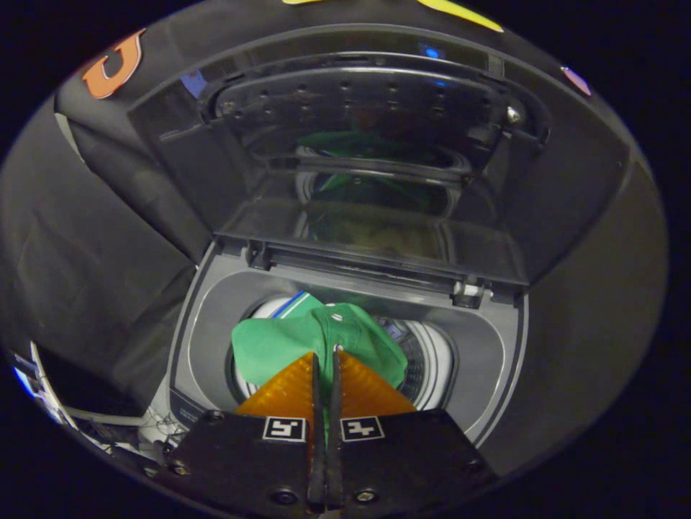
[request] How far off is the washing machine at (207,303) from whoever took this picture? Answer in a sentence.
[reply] From the lens, the washing machine at (207,303) is about 8.8 inches away.
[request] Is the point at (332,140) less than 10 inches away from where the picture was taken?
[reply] Yes.
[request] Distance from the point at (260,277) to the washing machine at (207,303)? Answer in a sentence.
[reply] The distance separating the washing machine at (207,303) and the point at (260,277) is roughly 2.8 inches.
